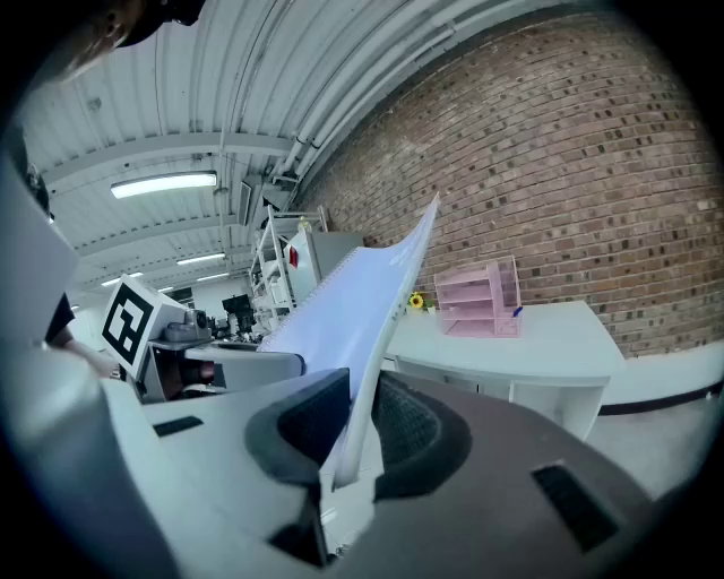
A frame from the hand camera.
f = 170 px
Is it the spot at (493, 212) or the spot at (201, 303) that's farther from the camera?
I'd go with the spot at (201, 303).
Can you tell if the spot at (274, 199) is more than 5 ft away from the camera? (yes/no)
Yes.
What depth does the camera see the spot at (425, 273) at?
The spot at (425, 273) sits about 3.8 ft away.
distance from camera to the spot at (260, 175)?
The depth is 6.1 ft.
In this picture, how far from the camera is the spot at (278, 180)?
Estimated at 6.2 ft.
